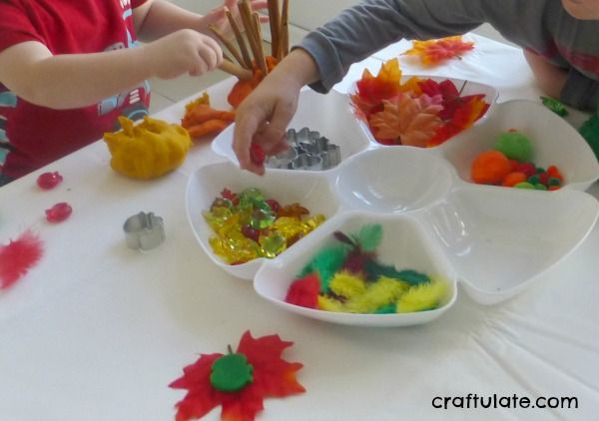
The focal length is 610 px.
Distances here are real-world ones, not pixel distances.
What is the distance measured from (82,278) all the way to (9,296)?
0.20 feet

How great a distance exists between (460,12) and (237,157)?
304 mm

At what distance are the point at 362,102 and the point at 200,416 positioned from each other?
440 mm

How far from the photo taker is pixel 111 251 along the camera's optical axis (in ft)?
1.89

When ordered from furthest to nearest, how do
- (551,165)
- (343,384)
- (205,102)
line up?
(205,102)
(551,165)
(343,384)

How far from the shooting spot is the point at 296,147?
0.68m

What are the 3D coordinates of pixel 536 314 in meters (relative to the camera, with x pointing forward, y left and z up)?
(0.48, -0.19, -0.08)

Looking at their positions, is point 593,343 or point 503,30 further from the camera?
point 503,30

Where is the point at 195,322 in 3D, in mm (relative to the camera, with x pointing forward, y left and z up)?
(494, 85, -91)

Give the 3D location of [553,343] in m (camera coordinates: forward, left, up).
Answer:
(0.45, -0.19, -0.10)

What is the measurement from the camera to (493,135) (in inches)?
26.8

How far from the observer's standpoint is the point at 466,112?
0.68 metres

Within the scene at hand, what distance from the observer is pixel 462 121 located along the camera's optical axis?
674 millimetres

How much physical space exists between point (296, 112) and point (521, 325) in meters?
0.34

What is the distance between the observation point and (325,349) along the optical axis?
0.46 m

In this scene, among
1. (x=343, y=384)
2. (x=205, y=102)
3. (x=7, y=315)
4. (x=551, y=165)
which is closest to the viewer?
(x=343, y=384)

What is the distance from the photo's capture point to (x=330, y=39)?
2.16ft

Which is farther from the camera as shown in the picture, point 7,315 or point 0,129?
point 0,129

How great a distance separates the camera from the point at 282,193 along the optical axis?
622 millimetres

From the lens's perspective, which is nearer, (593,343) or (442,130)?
(593,343)

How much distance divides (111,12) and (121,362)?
1.91 feet

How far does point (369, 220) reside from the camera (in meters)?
0.55

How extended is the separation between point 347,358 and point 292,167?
0.84 ft
